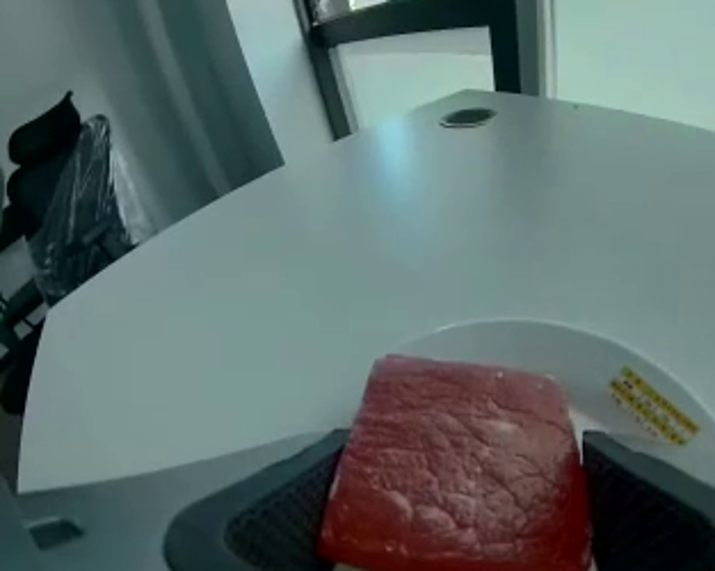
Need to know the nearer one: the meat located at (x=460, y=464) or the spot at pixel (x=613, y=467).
the spot at pixel (x=613, y=467)

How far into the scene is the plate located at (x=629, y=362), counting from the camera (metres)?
~0.107 m

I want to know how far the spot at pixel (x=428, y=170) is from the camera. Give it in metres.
~0.305 m

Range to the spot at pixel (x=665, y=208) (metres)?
~0.180 m

